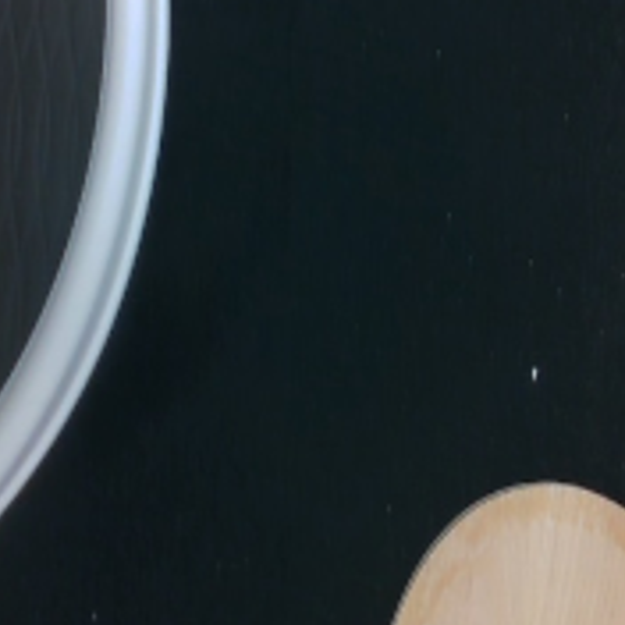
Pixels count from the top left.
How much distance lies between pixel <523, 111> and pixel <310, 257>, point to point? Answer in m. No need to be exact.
0.09 metres
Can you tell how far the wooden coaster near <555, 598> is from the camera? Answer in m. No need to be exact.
0.30 metres
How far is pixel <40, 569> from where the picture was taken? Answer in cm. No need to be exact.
32 centimetres
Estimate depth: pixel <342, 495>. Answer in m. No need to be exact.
0.32 metres
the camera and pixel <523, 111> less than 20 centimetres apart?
no
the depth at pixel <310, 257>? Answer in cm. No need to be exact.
32 centimetres
